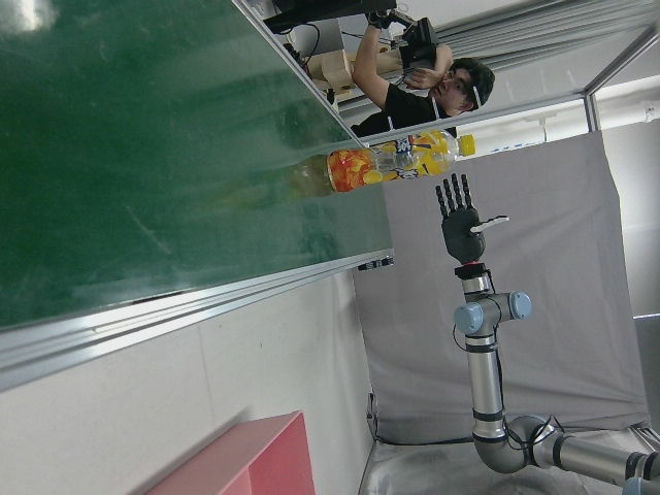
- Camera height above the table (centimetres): 13.8
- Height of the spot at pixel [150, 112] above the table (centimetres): 0.0
